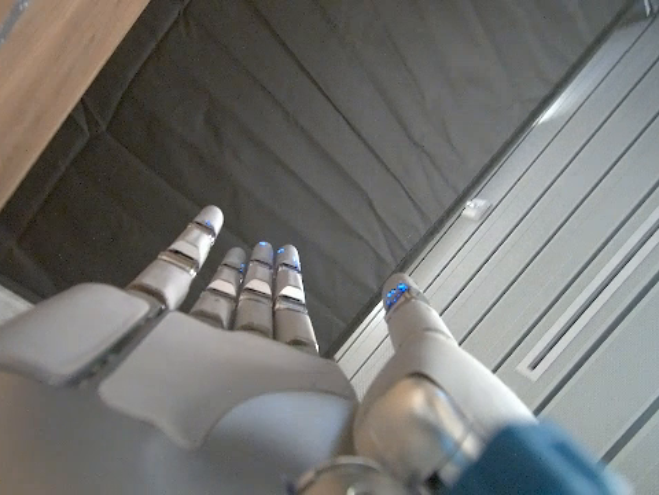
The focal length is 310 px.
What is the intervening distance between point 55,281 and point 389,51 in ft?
2.950

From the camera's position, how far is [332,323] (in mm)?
864

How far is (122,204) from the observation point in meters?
0.638

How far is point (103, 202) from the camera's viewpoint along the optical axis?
626 millimetres

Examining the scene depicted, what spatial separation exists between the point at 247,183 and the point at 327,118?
0.771ft

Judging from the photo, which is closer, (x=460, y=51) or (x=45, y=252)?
(x=45, y=252)

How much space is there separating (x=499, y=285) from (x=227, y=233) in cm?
132.6

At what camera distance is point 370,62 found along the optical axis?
0.742m

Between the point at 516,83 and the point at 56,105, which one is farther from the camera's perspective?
the point at 516,83

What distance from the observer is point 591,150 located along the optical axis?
5.318 feet

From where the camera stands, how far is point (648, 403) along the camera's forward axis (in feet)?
3.153

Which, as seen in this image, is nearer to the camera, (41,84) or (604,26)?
(41,84)

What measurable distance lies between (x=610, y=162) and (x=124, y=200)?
1.923 metres

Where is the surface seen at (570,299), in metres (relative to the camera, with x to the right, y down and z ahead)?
(0.920, 0.186, 1.265)

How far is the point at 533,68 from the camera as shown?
87.5 cm

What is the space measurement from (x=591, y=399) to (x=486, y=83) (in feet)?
3.153

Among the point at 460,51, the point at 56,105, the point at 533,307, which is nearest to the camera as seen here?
the point at 56,105

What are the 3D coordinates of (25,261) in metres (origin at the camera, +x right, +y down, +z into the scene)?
(-0.652, 0.028, 0.603)

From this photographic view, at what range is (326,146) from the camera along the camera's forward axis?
0.750 m

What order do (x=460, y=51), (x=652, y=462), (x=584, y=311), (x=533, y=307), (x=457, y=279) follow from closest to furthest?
(x=460, y=51), (x=652, y=462), (x=584, y=311), (x=533, y=307), (x=457, y=279)

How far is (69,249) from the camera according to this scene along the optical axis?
2.049 ft

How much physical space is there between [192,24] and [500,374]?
145.2 centimetres

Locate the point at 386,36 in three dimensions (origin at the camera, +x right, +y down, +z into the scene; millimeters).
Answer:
(128, -449, 741)
